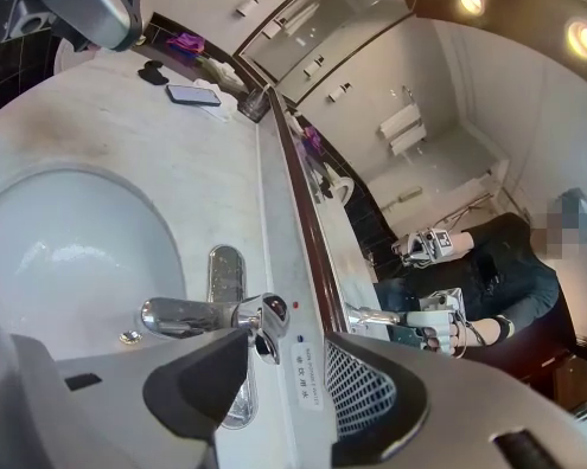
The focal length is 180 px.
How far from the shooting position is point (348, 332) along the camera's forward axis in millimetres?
206

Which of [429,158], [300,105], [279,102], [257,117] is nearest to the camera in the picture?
[279,102]

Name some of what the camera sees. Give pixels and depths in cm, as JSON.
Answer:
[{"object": "spout", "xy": [171, 314], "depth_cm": 11.8}]

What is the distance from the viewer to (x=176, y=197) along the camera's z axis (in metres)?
0.27

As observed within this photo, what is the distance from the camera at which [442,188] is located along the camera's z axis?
4.345 ft

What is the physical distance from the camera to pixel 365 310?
31.2 cm

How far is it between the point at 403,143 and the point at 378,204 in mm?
622

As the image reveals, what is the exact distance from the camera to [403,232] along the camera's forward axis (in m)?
1.74

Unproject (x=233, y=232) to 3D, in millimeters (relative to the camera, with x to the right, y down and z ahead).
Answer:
(-113, -3, 325)

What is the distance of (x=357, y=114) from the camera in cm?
120.1

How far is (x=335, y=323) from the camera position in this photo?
0.21 metres

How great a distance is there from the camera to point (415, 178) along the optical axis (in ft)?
4.92

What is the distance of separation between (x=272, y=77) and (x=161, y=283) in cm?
137.3

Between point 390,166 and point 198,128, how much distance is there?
1.79 meters

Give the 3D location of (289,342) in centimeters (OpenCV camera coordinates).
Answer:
(-0.5, 17.0, 25.4)

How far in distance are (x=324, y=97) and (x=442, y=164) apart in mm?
1226

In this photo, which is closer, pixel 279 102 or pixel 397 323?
pixel 397 323

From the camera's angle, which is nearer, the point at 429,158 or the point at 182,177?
the point at 182,177
